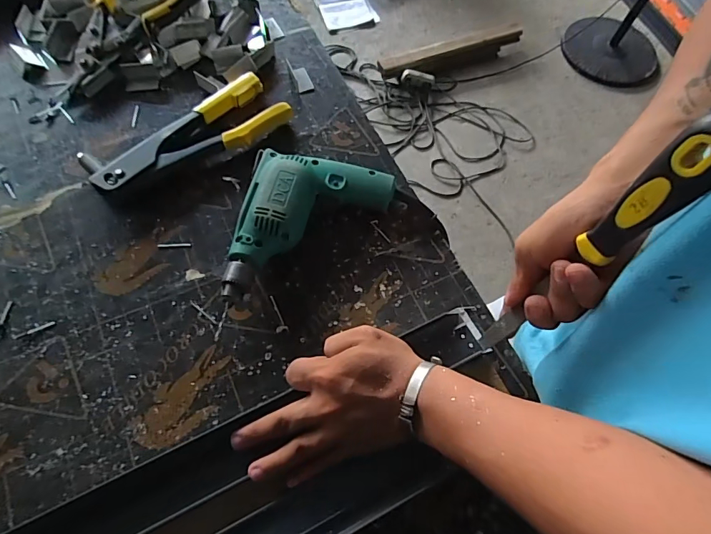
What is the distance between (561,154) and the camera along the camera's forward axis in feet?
5.306

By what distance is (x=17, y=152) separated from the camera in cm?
53.3

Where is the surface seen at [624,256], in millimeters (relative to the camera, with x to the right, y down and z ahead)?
(166, -6, 265)

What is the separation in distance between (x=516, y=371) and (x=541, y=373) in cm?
8.8

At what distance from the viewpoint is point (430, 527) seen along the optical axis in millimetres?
384

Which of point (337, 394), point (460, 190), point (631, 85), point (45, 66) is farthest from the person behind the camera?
point (631, 85)

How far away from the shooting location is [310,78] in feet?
1.982

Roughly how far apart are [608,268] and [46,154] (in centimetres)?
62.1

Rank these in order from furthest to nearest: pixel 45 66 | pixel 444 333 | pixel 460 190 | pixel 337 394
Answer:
pixel 460 190 > pixel 45 66 > pixel 444 333 > pixel 337 394

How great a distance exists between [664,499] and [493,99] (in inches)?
68.44

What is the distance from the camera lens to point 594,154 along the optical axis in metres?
1.597

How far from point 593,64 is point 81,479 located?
2.148 meters

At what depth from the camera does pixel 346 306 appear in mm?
467

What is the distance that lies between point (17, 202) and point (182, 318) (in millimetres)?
257

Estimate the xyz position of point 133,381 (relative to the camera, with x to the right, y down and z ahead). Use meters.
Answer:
(-0.221, 0.114, 0.427)

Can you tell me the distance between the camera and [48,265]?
474 millimetres

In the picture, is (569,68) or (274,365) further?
(569,68)

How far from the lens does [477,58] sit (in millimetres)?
1735

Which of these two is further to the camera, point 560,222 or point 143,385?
point 143,385

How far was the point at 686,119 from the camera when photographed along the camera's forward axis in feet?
0.898

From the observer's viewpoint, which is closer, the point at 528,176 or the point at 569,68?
the point at 528,176

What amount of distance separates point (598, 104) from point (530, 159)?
45.2 centimetres

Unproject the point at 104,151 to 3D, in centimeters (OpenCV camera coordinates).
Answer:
(-31.5, -14.5, 53.9)
